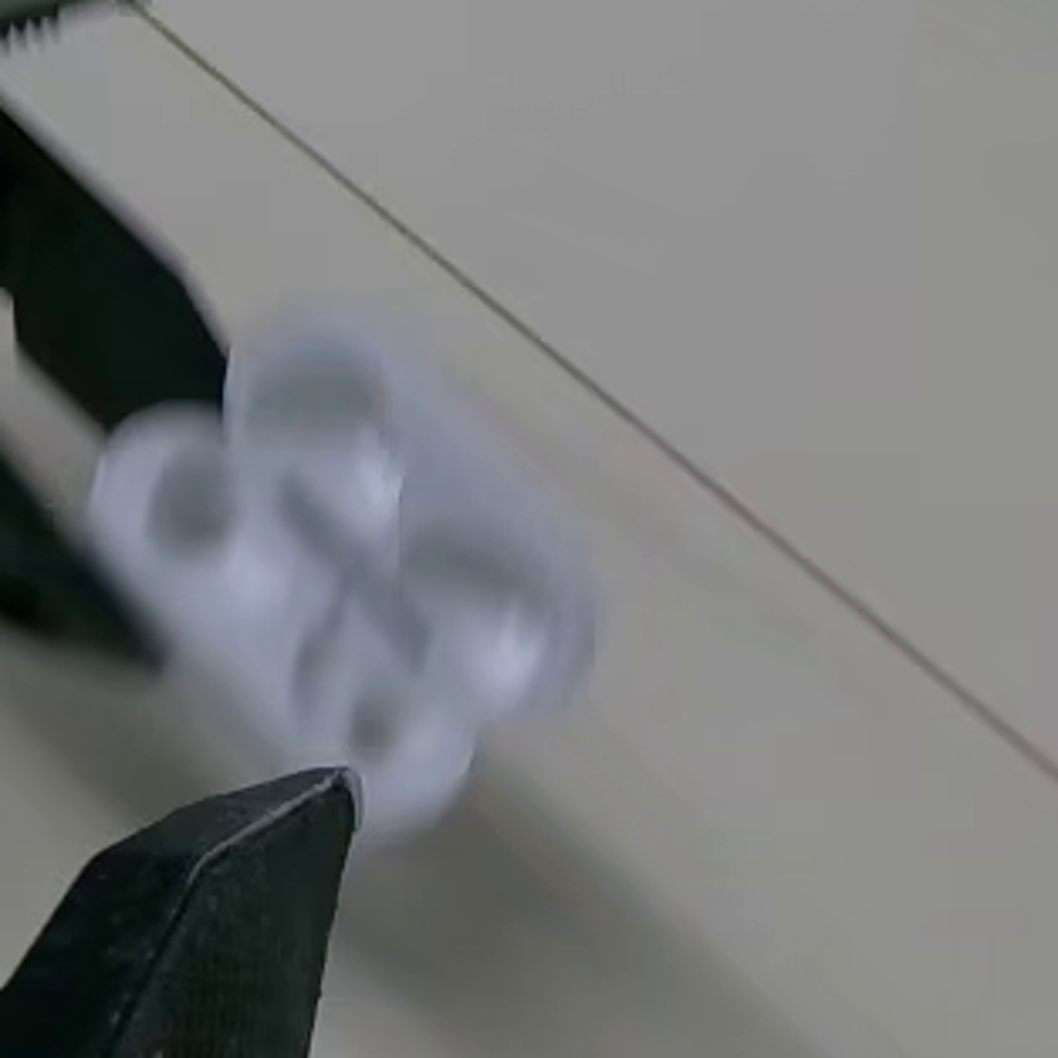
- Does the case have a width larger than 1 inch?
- Yes
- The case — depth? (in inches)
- 6 inches
